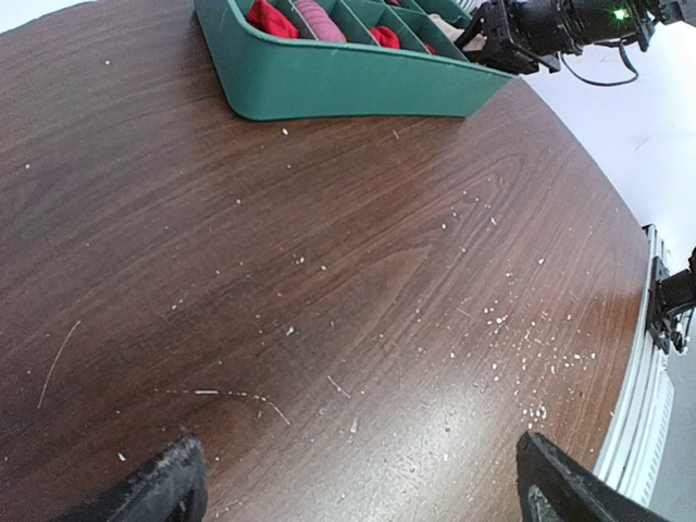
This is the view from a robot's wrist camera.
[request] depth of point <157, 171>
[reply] roughly 216 millimeters
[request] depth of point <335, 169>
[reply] roughly 278 millimeters
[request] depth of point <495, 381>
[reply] roughly 258 millimeters
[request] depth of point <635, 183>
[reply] roughly 564 millimeters
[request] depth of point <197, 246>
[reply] roughly 209 millimeters
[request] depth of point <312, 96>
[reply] roughly 256 millimeters
